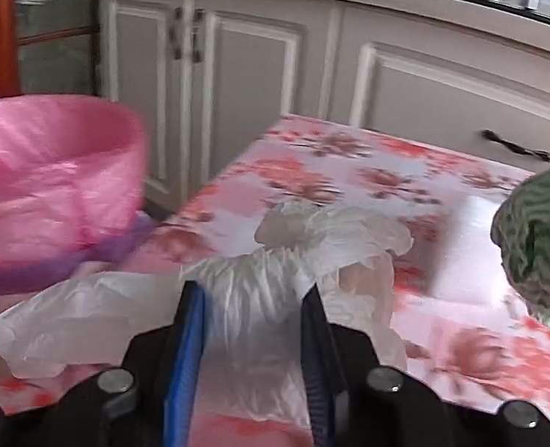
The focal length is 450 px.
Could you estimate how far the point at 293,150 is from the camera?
1.772ft

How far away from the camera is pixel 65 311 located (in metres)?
0.14

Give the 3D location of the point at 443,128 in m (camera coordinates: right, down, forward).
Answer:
(0.294, -0.159, 0.740)

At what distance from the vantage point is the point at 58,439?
0.211 ft

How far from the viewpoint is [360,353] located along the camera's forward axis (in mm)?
95

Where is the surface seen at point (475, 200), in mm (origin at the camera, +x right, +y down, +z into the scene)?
(156, -16, 328)

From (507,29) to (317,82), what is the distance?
0.39 m

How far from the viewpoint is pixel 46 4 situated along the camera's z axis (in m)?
1.15

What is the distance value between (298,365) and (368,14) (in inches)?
29.12

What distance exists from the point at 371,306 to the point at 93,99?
1.223 ft

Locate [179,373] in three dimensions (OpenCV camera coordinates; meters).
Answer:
(-0.020, 0.032, 0.091)

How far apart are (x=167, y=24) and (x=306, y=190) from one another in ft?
2.51

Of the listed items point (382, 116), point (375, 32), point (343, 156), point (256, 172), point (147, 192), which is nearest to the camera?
point (256, 172)

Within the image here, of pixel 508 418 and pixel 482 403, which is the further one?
pixel 482 403

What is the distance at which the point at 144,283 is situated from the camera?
0.506 ft

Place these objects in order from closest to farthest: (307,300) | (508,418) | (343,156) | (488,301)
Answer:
(508,418) < (307,300) < (488,301) < (343,156)

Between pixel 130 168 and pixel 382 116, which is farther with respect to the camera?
pixel 382 116

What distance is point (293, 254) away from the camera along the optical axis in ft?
0.46

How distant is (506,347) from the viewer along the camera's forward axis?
0.29 m

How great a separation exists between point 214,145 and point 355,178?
658mm

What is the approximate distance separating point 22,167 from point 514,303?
1.643 ft

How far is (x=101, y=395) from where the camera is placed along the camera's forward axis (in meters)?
0.08

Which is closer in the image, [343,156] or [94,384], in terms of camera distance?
[94,384]
